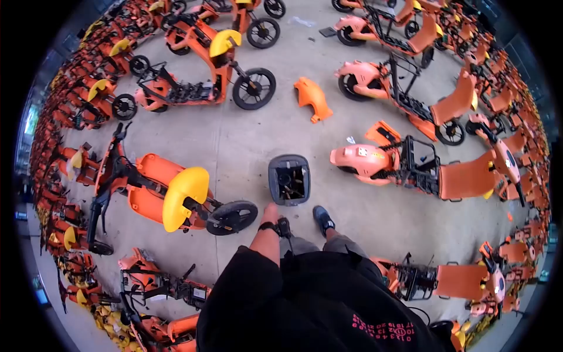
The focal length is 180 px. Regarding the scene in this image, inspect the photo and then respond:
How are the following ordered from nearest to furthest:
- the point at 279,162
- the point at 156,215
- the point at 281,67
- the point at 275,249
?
the point at 275,249 → the point at 156,215 → the point at 279,162 → the point at 281,67

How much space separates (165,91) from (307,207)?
165.1 centimetres

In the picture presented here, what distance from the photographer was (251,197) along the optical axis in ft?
4.434

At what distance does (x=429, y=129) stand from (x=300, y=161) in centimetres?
130.9

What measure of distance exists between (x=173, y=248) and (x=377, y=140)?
5.894ft

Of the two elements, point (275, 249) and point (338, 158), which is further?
point (338, 158)

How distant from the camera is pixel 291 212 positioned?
4.416 feet

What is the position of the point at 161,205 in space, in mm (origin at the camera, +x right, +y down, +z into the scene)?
(-533, 96, 609)

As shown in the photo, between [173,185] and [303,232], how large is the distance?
0.938 meters

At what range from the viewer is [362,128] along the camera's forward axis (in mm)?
1433

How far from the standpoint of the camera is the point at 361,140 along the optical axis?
1408 mm

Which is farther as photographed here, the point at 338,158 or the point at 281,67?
the point at 281,67

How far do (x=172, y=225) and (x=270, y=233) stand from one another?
460 mm

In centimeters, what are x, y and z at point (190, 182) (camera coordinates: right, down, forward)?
(-40.7, -0.2, 66.4)

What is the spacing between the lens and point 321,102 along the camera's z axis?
4.182ft

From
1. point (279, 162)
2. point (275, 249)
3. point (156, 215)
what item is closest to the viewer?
point (275, 249)

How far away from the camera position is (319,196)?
4.577ft

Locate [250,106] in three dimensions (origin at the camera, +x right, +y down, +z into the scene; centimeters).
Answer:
(-32.3, -63.6, 139.5)

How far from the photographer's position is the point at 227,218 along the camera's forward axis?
1.102 m

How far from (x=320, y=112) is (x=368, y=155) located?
563mm

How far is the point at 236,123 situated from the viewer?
142.6 centimetres

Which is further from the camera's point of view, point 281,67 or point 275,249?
point 281,67

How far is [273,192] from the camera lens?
41.16 inches
